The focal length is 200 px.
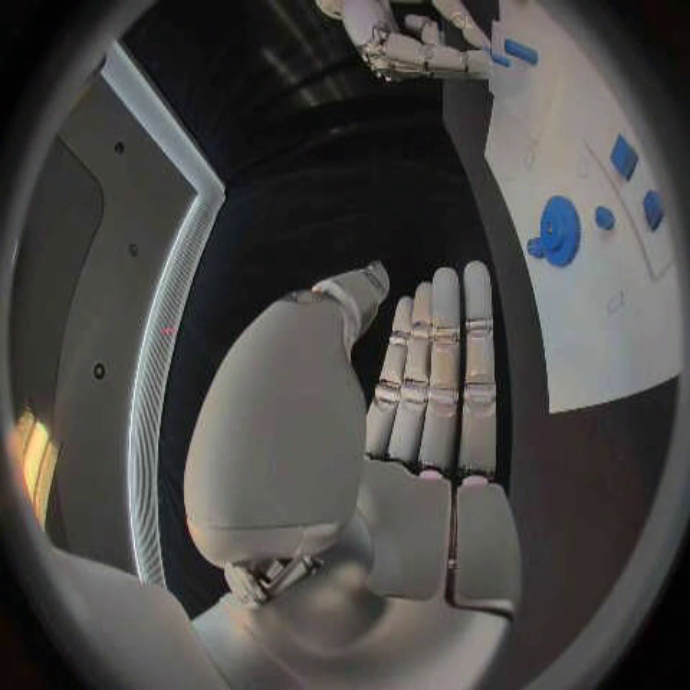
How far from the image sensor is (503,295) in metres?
0.29

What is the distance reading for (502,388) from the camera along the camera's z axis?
27.5 centimetres

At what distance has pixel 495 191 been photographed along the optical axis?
0.26m

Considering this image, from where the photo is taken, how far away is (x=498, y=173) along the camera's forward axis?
22.7 centimetres

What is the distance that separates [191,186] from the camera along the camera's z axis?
1.04m

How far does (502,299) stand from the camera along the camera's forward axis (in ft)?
0.96
